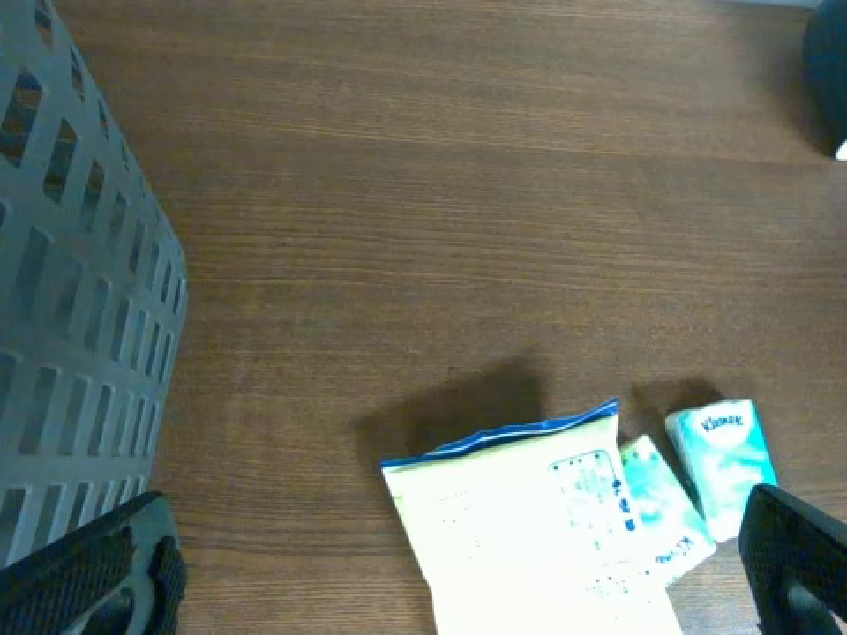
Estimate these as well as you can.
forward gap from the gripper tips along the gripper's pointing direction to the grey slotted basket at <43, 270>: 10cm.
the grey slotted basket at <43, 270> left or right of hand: Left.
